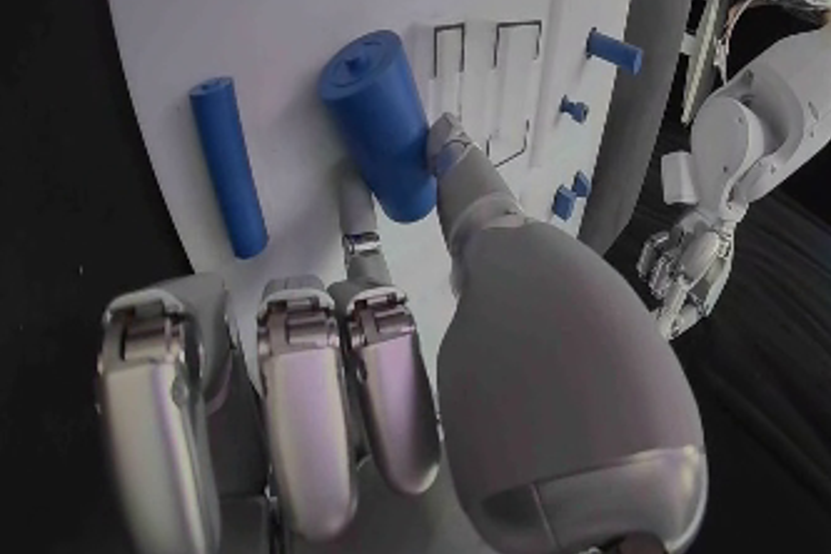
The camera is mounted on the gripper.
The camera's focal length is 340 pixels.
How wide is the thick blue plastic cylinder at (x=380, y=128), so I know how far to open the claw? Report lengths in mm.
approx. 31 mm
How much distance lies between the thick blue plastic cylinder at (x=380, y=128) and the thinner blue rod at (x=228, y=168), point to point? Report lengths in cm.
approx. 5.3 cm
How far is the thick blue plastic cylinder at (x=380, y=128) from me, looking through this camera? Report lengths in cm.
approx. 11.5 cm
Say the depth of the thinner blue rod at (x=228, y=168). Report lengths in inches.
approx. 3.7 in
